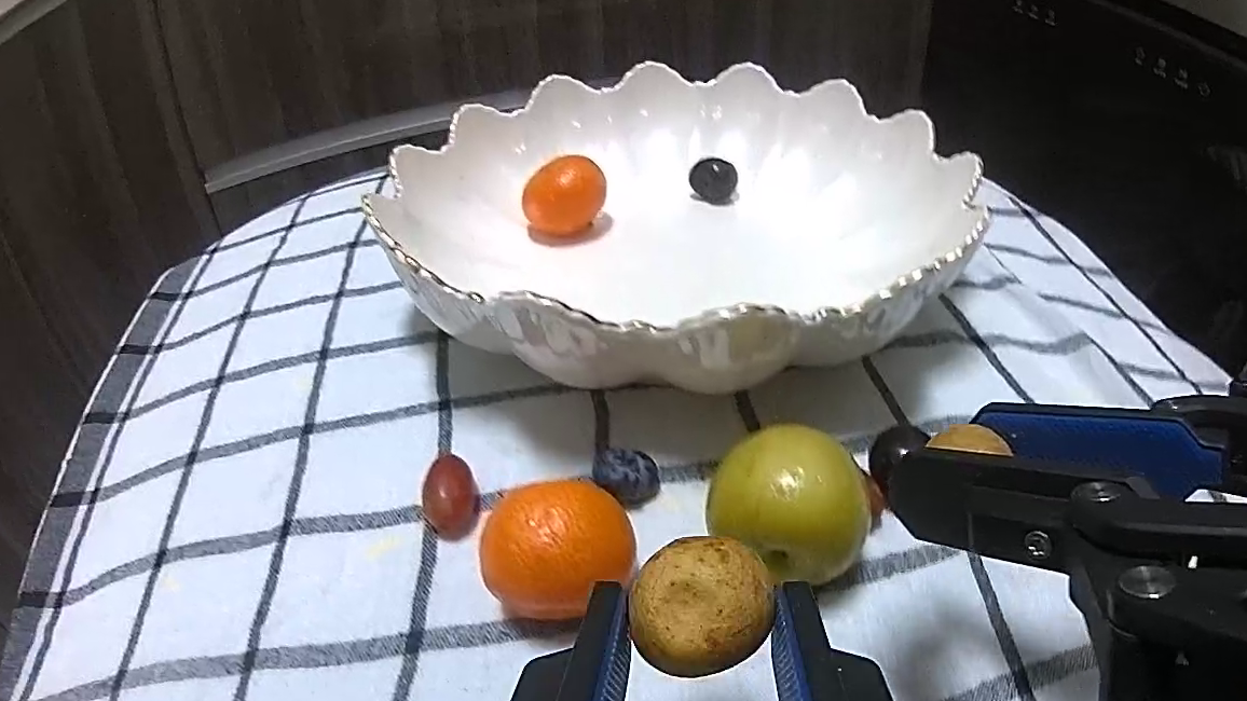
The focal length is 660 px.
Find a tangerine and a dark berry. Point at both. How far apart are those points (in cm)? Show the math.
Tangerine: at (555, 538), depth: about 16.6 cm
Dark berry: at (627, 475), depth: about 21.5 cm
Offset in the image plane: about 1.9 cm
Depth offset = 21.5 - 16.6 = 4.9 cm
Total distance = sqrt(offset in the image plane^2 + depth offset^2) = sqrt(1.9^2 + 4.9^2) = 5.3 cm
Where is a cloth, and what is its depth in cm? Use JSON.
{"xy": [236, 596], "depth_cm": 18.5}
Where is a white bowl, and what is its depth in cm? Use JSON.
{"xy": [848, 222], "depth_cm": 33.6}
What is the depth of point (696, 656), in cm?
10.8
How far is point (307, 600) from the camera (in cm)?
18.8
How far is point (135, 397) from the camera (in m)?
0.25
